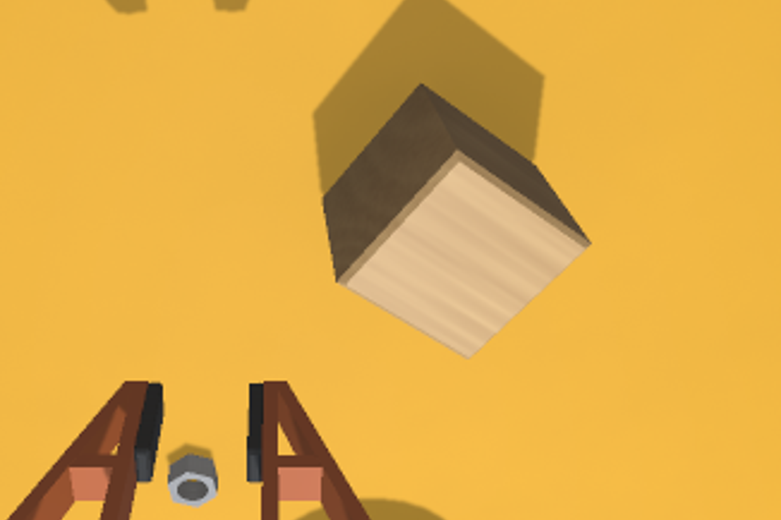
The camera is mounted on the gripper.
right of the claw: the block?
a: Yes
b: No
a

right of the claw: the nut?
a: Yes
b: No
b

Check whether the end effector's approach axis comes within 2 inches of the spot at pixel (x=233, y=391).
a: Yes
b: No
b

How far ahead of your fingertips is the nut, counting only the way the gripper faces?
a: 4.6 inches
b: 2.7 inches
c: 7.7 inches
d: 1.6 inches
b

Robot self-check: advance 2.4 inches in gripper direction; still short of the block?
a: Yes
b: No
b

